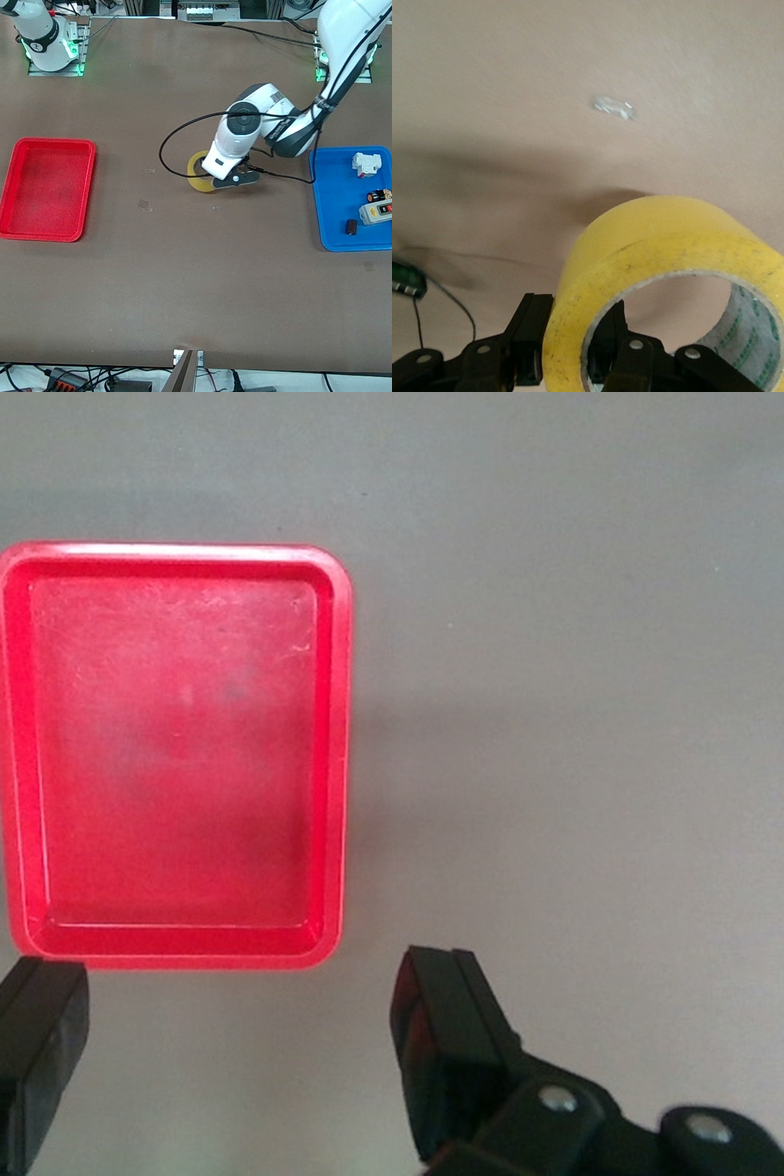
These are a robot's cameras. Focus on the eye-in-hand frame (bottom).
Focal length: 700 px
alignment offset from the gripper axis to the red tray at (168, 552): 7.4 centimetres left, then 15.8 centimetres up
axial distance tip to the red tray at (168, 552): 36.8 centimetres
